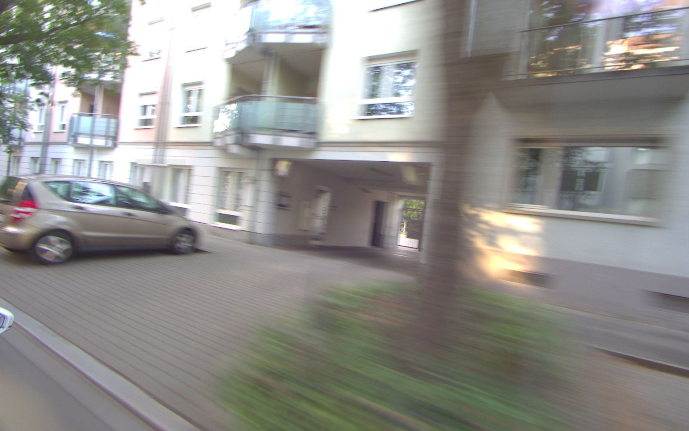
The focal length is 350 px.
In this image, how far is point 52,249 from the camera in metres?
6.29

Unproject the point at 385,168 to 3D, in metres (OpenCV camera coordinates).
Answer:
(1.26, -1.73, 11.27)

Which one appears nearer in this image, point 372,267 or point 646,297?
point 646,297

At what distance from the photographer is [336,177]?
1471cm

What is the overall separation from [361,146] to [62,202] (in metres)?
6.47

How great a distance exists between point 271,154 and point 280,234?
2.67 meters

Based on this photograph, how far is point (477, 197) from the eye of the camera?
2.10 m

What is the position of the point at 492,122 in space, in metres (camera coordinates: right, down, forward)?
(0.87, -0.59, 2.11)

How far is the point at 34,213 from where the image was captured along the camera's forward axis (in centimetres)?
609

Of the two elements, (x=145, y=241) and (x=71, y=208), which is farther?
(x=145, y=241)

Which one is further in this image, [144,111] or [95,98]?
[95,98]

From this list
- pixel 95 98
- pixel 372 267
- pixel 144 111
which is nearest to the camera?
pixel 372 267

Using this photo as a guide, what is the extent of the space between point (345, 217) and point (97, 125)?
11.9 metres

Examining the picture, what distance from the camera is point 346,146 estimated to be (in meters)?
9.58

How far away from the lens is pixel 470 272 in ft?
6.96

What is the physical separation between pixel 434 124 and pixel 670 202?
6.45 meters

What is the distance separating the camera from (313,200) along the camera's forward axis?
13558 mm

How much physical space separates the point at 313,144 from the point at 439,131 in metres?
8.19

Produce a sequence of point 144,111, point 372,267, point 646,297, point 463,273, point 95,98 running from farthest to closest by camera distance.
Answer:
point 95,98 → point 144,111 → point 372,267 → point 646,297 → point 463,273

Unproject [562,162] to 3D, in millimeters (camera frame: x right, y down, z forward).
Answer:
(7115, -1970, 11637)

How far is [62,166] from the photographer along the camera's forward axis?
62.5ft

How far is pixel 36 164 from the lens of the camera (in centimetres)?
2164

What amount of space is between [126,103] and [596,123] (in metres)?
18.6
